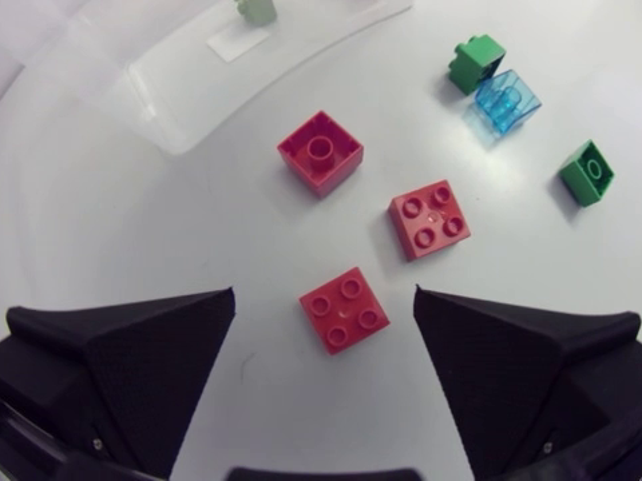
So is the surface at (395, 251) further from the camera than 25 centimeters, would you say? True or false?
False.

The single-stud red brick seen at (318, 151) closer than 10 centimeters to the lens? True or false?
False.

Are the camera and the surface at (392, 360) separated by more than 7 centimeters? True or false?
True.

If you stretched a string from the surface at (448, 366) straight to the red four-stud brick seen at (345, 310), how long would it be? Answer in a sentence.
The direct distance between the surface at (448, 366) and the red four-stud brick seen at (345, 310) works out to 6.2 centimeters.

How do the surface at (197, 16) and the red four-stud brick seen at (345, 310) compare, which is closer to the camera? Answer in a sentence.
In the depth comparison of the surface at (197, 16) and the red four-stud brick seen at (345, 310), the closer one is the red four-stud brick seen at (345, 310).

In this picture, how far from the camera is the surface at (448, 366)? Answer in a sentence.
The surface at (448, 366) appears at a camera distance of 8.0 centimeters.

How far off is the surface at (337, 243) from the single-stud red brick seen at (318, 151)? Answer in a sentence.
The single-stud red brick seen at (318, 151) and the surface at (337, 243) are 5.0 centimeters apart.

